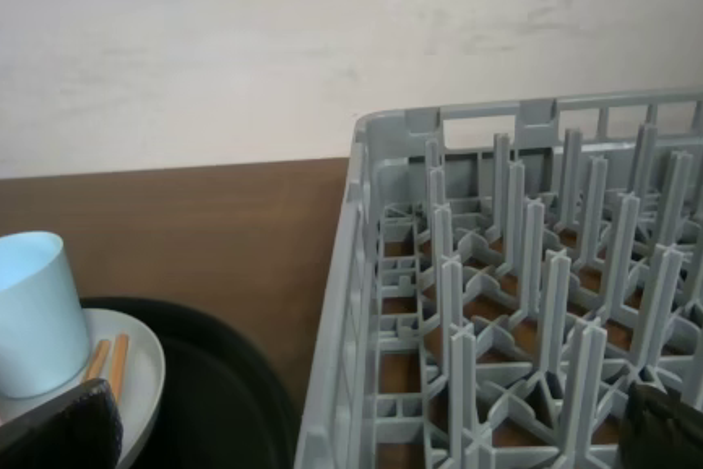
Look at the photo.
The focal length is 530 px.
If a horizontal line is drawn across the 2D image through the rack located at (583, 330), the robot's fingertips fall below it.
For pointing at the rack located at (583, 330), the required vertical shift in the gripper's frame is down.
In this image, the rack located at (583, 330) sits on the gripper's right.
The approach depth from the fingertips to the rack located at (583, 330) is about 10.0 cm.
